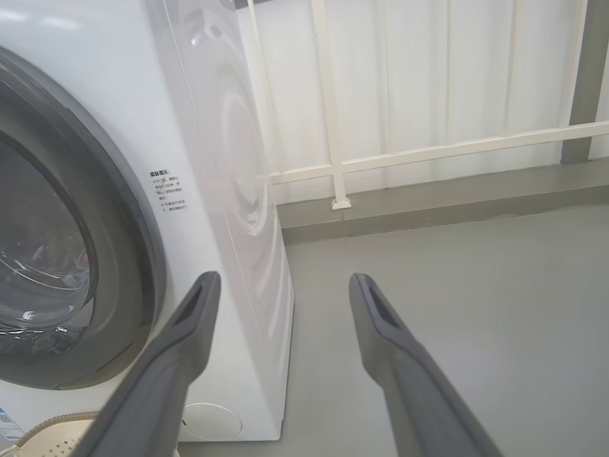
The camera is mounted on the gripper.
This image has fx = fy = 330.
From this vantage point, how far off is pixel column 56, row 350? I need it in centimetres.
about 42.8 centimetres
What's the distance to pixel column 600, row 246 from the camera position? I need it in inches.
about 37.5 inches
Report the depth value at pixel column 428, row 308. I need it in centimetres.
about 82.4 centimetres
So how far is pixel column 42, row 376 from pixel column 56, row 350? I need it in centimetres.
about 5.8 centimetres
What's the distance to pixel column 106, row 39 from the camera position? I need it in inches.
about 11.5 inches
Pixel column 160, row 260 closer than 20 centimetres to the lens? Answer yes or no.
no
